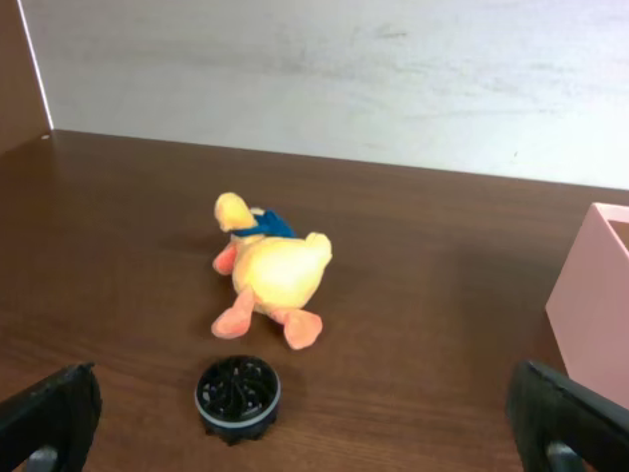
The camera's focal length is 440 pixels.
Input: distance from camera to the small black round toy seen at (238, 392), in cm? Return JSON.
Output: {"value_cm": 25.9}
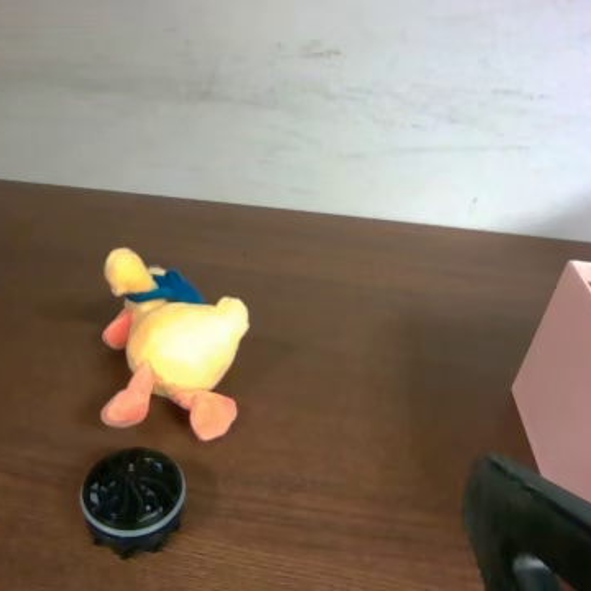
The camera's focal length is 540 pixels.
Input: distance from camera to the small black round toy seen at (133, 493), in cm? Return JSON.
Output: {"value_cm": 25.9}
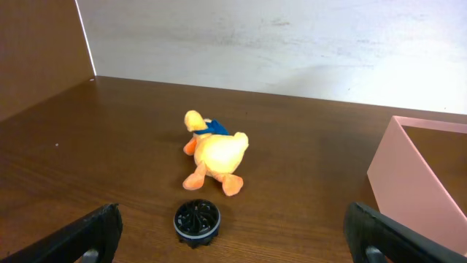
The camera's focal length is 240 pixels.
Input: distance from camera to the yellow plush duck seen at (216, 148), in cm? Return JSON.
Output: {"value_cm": 32.3}
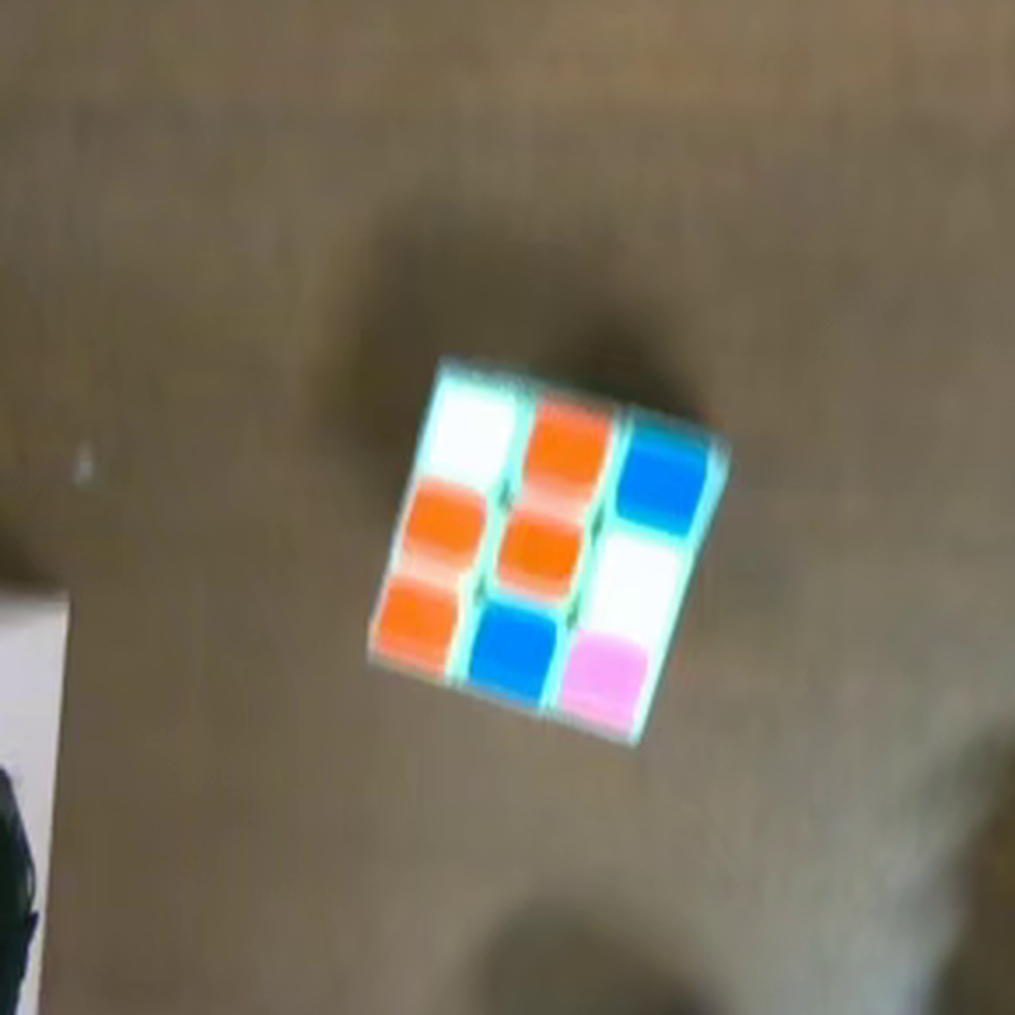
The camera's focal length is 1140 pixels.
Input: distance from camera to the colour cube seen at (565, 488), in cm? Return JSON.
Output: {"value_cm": 21.6}
